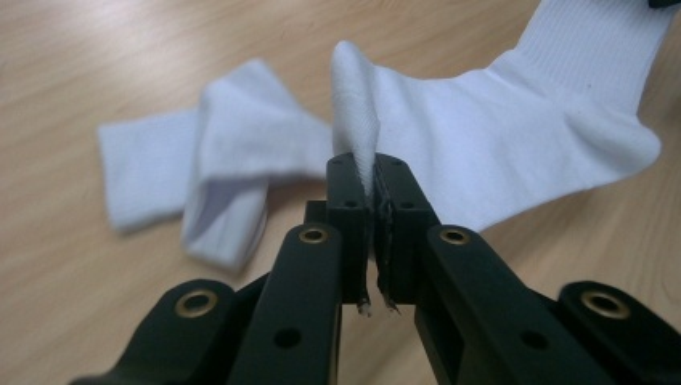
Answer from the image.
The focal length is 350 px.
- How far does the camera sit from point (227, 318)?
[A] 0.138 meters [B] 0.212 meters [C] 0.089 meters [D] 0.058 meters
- D
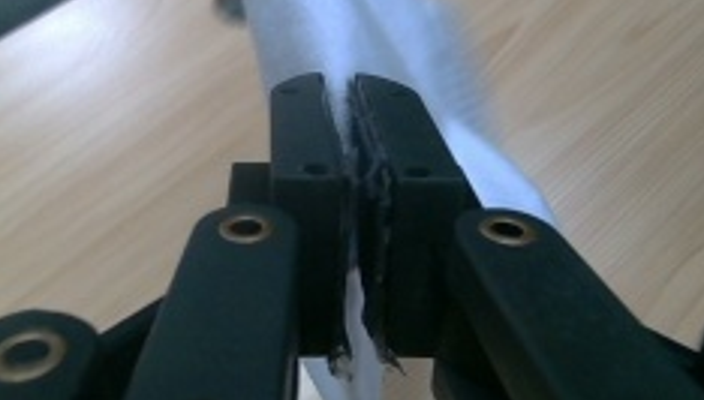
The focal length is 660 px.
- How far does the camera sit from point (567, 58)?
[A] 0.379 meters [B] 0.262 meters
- A
